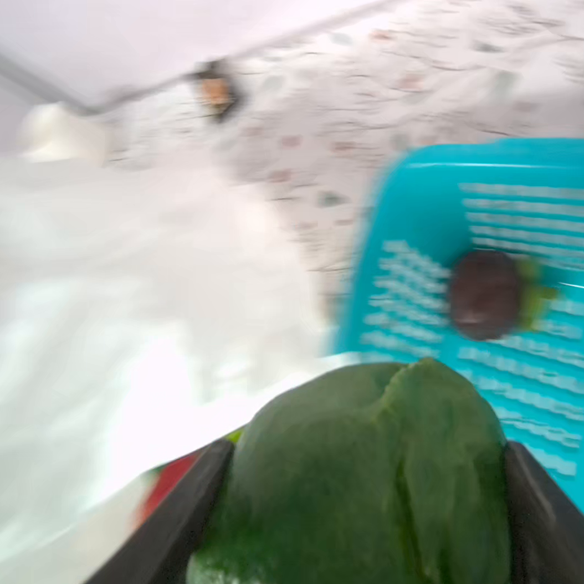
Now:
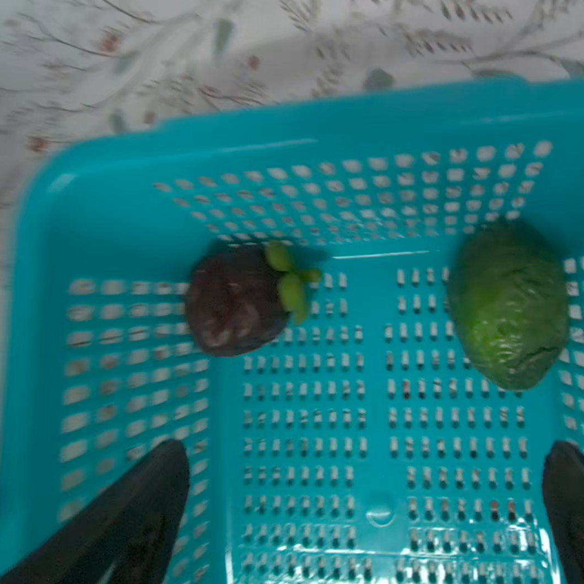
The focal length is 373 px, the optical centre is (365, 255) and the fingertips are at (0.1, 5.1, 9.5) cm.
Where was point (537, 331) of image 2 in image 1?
out of view
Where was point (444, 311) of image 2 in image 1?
out of view
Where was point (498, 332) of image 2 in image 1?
out of view
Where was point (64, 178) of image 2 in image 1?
[415, 165]
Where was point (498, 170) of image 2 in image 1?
out of view
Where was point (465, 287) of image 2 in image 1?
out of view
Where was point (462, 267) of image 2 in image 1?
out of view
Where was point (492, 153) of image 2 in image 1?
out of view
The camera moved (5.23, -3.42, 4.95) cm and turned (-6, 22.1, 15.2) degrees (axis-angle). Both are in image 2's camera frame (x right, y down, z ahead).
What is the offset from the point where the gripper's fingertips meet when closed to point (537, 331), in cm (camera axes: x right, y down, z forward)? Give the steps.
Same point in image 1: out of view, so can't triangulate
Depth ≈ 16.9 cm
Right of the camera ≈ 7.8 cm
Down from the camera ≈ 3.2 cm
From the fingertips = (right, down, depth) − fingertips = (7.8, 3.2, 16.9) − (0.1, 5.1, 9.5) = (7.7, -1.9, 7.4) cm
Would the fingertips close on that exact spot? no
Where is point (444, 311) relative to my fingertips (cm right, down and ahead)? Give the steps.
Same point in image 1: out of view, so can't triangulate
Depth ≈ 22.3 cm
Right of the camera ≈ 4.7 cm
Down from the camera ≈ 3.1 cm
From the fingertips = (right, down, depth) − fingertips = (4.7, 3.1, 22.3) − (0.1, 5.1, 9.5) = (4.6, -2.0, 12.8) cm
Would the fingertips close on that exact spot? no
